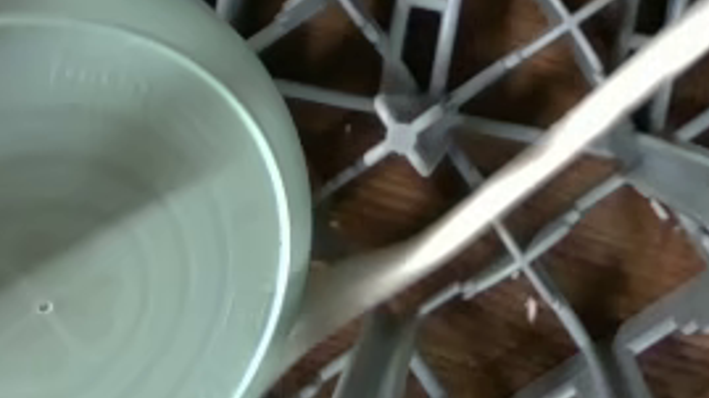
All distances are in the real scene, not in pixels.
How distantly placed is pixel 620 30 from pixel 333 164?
0.255 feet

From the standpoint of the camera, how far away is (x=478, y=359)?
0.729ft

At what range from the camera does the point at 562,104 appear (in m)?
0.203

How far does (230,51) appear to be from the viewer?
0.138 m

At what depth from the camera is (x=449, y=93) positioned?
0.205m

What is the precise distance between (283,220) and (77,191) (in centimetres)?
3.5

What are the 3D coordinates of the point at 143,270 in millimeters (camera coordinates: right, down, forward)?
(-32, 11, 139)

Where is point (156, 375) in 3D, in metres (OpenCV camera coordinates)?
(-0.031, 0.028, 0.146)

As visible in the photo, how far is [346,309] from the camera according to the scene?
8.53 inches

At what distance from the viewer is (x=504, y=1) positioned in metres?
0.200

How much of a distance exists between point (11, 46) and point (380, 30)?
10.1 cm

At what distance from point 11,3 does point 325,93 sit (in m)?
0.102

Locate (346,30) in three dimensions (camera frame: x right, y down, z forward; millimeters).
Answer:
(-1, -41, 209)

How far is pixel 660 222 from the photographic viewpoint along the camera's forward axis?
0.210 m

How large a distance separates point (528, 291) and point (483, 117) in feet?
0.154

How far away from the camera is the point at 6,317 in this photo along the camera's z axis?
0.425 ft

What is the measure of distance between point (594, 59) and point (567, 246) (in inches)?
1.94

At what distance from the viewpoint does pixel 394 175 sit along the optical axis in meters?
0.218
